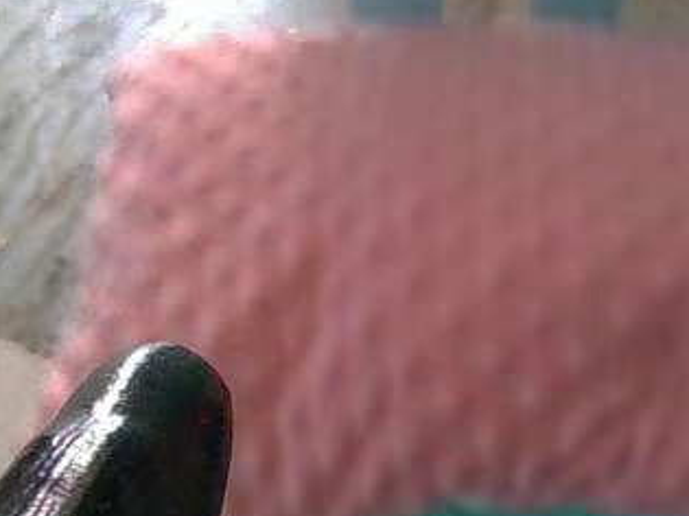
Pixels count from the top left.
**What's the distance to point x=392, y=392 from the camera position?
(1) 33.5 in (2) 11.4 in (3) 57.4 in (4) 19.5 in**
2

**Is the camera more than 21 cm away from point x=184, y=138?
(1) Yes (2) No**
1

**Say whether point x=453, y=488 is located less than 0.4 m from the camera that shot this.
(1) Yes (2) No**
1

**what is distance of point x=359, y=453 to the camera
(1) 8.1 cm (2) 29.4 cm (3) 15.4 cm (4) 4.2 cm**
2

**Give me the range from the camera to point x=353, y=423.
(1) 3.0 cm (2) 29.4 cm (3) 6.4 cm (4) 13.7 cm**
2

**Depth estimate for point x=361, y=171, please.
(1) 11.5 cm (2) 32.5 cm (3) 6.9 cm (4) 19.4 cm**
2

